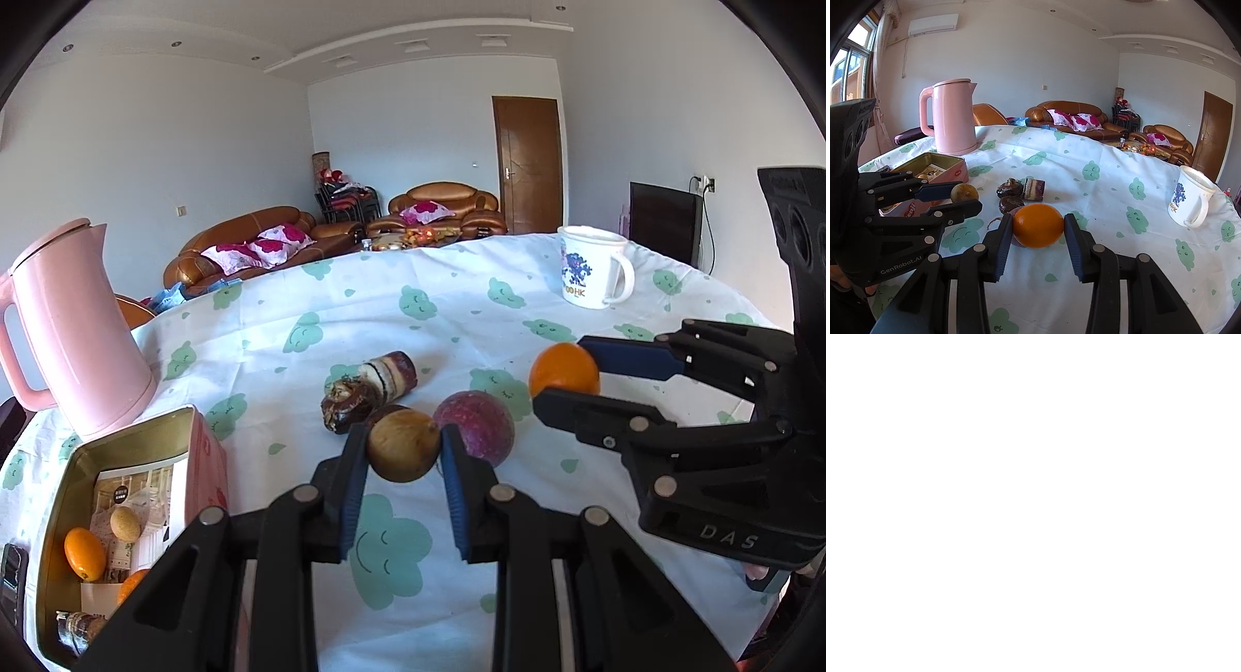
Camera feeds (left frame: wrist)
the depth at the white mug near (593, 269) (cm)?
=> 33.1 cm
Guess how far the purple-red round fruit near (477, 426) is from the lens. Use cm.
=> 16.3 cm
What is the distance between the camera and the small brown-green round fruit near (403, 444) (cm)?
=> 10.3 cm
